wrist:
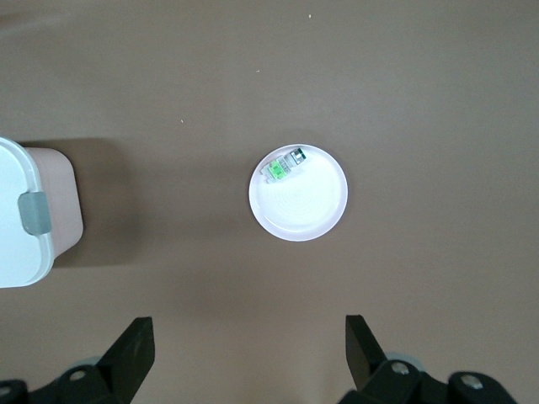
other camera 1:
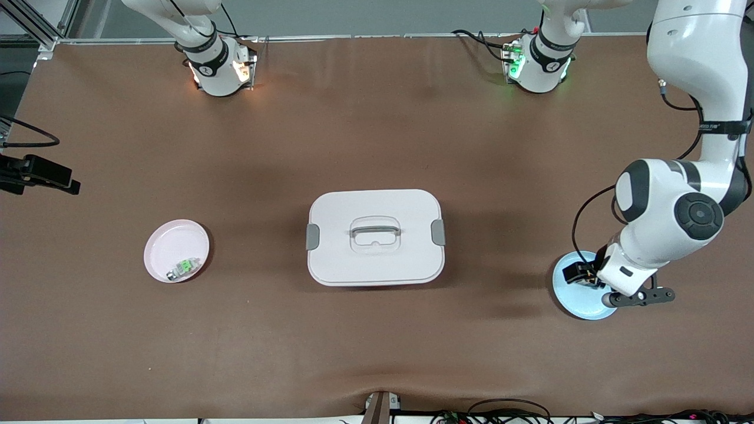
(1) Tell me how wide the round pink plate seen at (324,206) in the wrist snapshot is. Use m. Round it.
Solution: 0.19
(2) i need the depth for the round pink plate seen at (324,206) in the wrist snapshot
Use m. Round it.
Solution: 0.63
